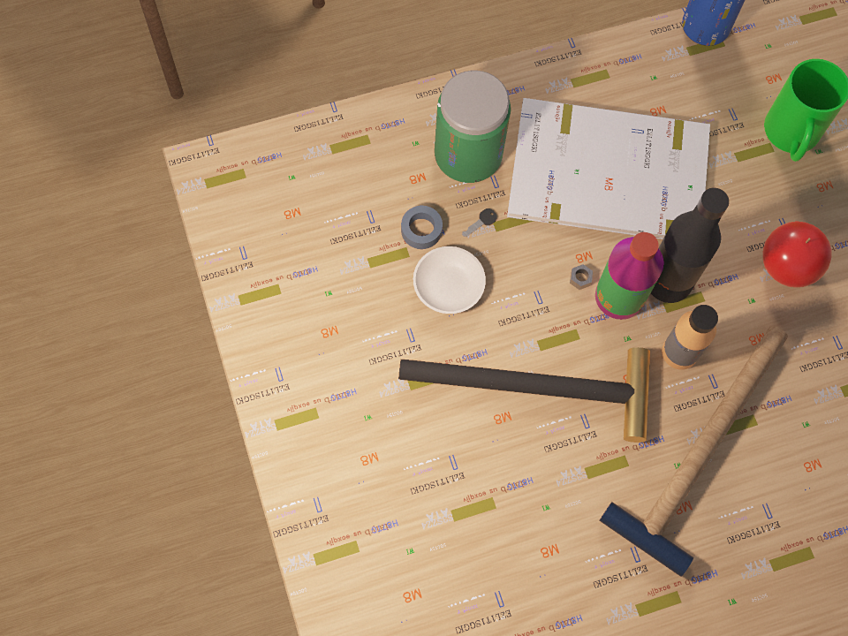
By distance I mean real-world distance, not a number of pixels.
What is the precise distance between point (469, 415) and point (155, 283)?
3.989 feet

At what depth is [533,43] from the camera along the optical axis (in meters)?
2.710

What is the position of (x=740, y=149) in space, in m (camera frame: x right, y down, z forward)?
(0.410, -0.218, 1.584)

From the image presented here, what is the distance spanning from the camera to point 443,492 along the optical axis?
55.97 inches

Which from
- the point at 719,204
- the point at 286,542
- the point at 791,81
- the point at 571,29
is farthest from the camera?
the point at 571,29

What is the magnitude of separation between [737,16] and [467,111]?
416mm

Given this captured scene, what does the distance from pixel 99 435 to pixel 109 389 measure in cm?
9.4

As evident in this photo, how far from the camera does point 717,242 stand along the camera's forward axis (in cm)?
137.5

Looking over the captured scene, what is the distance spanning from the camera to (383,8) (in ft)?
8.962

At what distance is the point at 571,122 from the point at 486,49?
117.7cm

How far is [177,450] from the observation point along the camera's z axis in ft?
7.799

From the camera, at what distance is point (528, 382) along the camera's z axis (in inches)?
56.82

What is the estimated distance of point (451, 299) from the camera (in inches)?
59.02

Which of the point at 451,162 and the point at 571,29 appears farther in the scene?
the point at 571,29

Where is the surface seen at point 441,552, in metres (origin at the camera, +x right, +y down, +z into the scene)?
(0.020, 0.268, 1.398)

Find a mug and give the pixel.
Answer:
(801, 120)

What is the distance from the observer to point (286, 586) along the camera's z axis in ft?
4.530

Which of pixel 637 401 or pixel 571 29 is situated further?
pixel 571 29

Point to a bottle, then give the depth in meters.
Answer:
(629, 276), 1.388 meters
